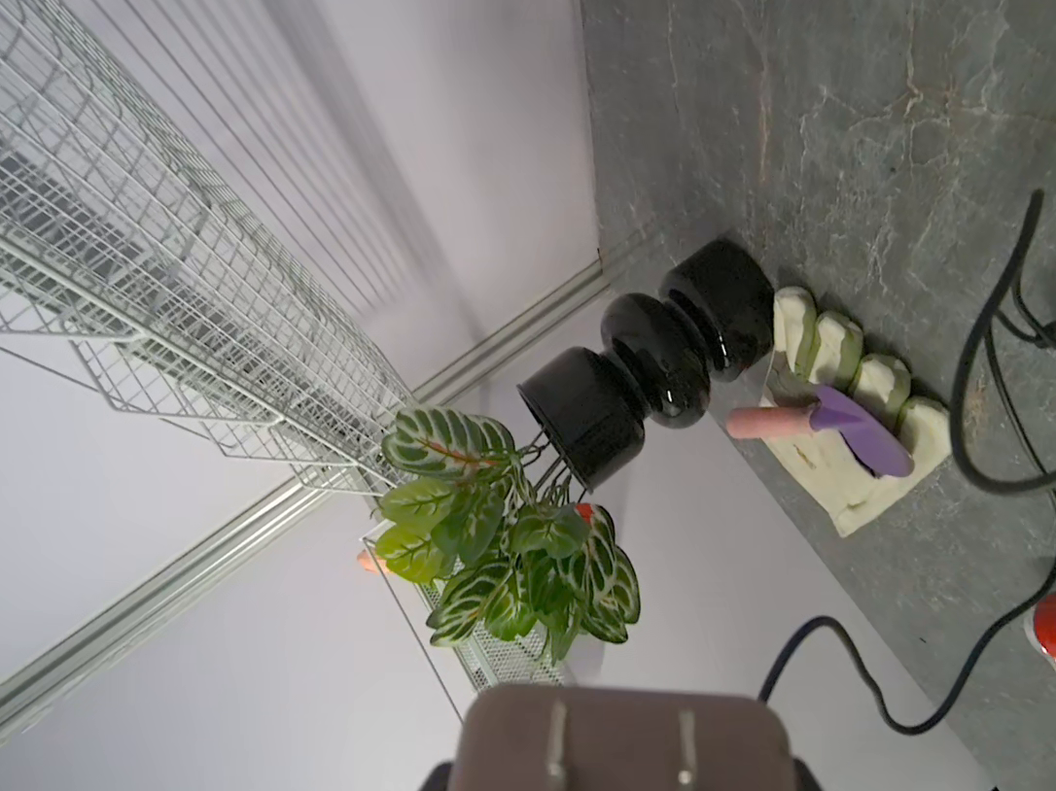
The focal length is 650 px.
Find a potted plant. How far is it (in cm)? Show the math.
Position in the image: (470, 522)
Edge pixels: (385, 517), (626, 554)
Size in the image = sqrt((626 - 385)^2 + (554 - 517)^2) = 244 px
Real size ≈ 15.0 cm
Depth = focal length * real size / size in the image = 650 * 15.0 / 244 = 40.0 cm
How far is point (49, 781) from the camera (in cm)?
76.4
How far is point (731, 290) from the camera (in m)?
0.456
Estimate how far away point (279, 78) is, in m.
0.425
